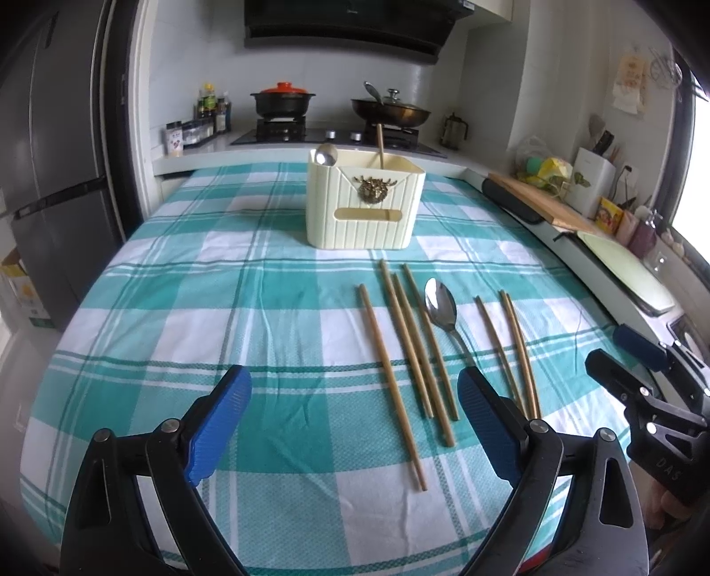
- What's the actual width across the cream utensil holder?
- 159mm
- Please identify which of the checked tablecloth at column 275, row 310 and the cream utensil holder is nearest the camera.
- the checked tablecloth
- What is the direct line distance between the checked tablecloth and the cream utensil holder at column 364, row 208?
- 184mm
